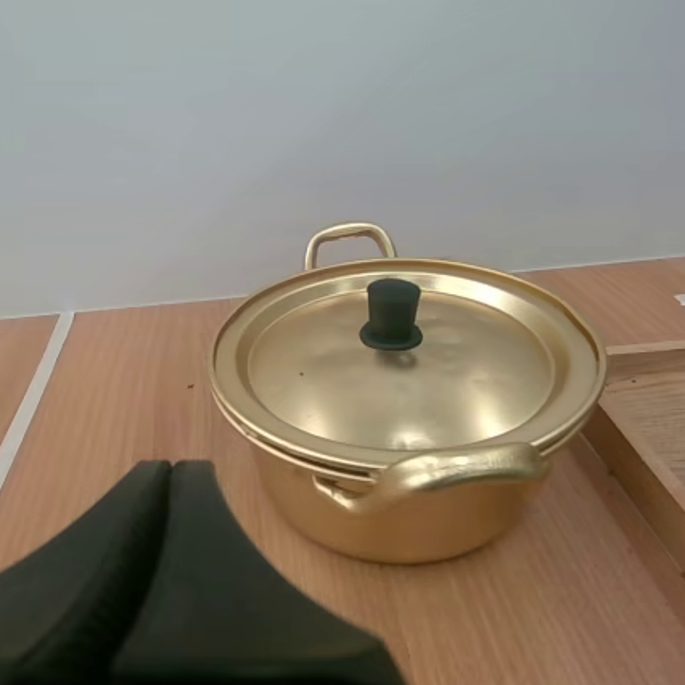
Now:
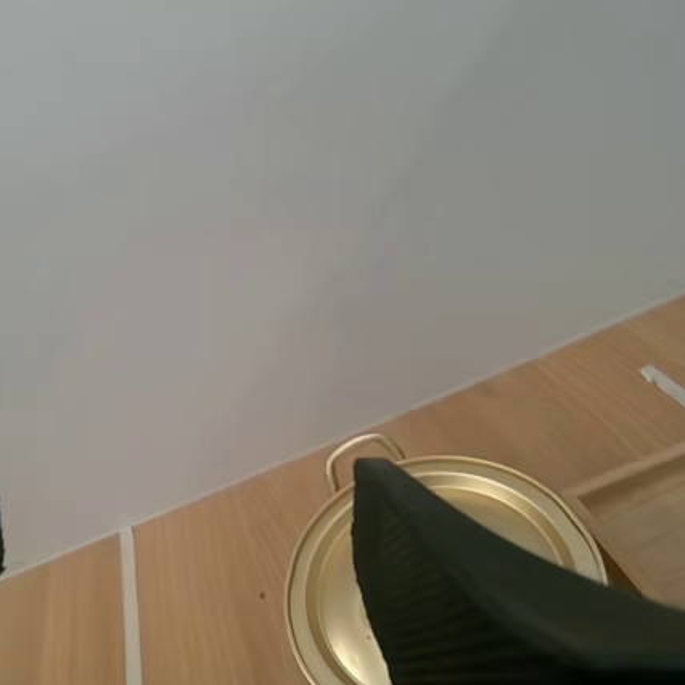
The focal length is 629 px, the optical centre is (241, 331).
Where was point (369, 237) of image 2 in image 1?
[428, 50]
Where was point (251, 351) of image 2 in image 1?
[264, 146]
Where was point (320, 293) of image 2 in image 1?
[357, 101]
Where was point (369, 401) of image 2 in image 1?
hidden
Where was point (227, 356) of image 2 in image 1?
[237, 141]
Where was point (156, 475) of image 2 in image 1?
[120, 264]
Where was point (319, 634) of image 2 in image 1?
[241, 367]
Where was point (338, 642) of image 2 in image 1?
[261, 375]
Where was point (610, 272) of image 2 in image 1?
[670, 203]
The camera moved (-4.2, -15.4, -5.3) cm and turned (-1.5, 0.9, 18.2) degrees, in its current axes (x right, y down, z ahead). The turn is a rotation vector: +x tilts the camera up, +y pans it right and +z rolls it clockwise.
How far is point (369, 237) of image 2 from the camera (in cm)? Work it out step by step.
Match in image 1: (428, 50)
Lens distortion: small
Without the rotation = (428, 50) rotated by (1.5, -0.9, -18.2) degrees = (319, -12)
Shift in y = -12 − 237 = -249 px
Pixels from centre = -12 − 331 = -343 px
Depth = (focal length × move down − pixels from centre × move ahead) / shift = (629 × (-15.4) − (-343) × (-5.3)) / (-249) = (-9686.6 − 1817.9) / (-249) = -11504.5 / (-249) = 46.2 cm
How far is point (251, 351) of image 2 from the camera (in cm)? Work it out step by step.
Match in image 1: (264, 146)
Lens distortion: small
Without the rotation = (264, 146) rotated by (1.5, -0.9, -18.2) degrees = (192, 132)
Shift in y = 132 − 351 = -219 px
Pixels from centre = 132 − 331 = -199 px
Depth = (focal length × move down − pixels from centre × move ahead) / shift = (629 × (-15.4) − (-199) × (-5.3)) / (-219) = (-9686.6 − 1054.7) / (-219) = -10741.3 / (-219) = 49.0 cm
